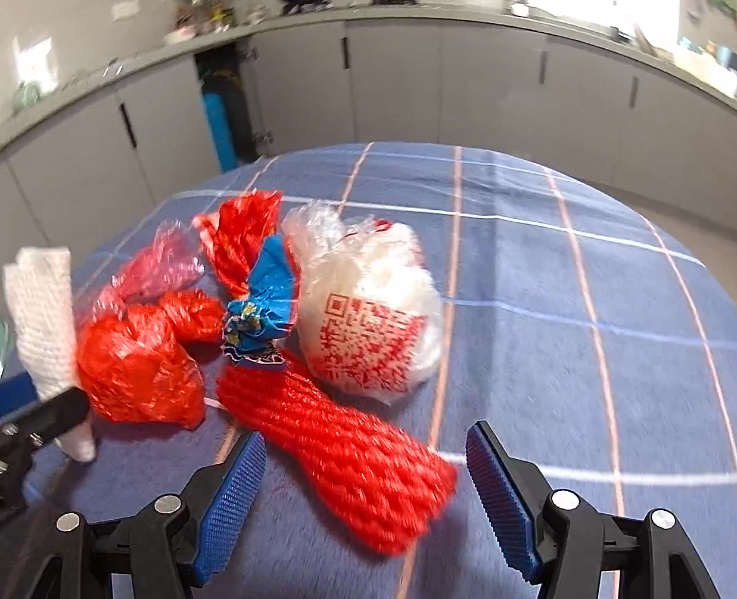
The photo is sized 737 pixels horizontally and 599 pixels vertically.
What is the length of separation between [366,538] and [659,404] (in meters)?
0.16

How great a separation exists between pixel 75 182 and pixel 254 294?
95.0 centimetres

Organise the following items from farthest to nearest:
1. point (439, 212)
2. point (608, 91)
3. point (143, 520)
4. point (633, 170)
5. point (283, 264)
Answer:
point (633, 170)
point (608, 91)
point (439, 212)
point (283, 264)
point (143, 520)

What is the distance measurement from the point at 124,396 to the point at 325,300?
102 millimetres

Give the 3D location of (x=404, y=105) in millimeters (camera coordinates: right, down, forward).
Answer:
(160, -858, 1458)

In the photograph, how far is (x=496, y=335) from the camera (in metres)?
0.19

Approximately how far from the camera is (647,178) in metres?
1.33

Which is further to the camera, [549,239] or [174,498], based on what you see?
[549,239]

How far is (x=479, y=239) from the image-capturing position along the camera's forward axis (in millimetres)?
248

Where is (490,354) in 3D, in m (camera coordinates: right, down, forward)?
(0.062, 0.027, 0.181)

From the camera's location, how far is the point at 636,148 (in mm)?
1252

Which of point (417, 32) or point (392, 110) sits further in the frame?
point (392, 110)

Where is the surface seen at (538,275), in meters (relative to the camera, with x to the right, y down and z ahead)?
(0.109, -0.017, 0.219)

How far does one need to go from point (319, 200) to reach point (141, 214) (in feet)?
3.19

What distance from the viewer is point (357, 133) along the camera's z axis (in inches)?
63.02

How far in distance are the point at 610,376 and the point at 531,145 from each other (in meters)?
1.58

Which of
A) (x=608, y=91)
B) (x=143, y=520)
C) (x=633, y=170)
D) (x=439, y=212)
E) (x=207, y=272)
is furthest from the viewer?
(x=633, y=170)

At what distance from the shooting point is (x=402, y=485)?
10.7cm

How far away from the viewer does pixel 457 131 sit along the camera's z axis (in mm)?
1488

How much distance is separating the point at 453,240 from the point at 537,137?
150.2cm

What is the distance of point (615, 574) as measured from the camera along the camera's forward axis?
0.09 m

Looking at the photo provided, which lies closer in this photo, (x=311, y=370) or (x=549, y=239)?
(x=311, y=370)

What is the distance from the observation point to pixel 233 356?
5.21 inches
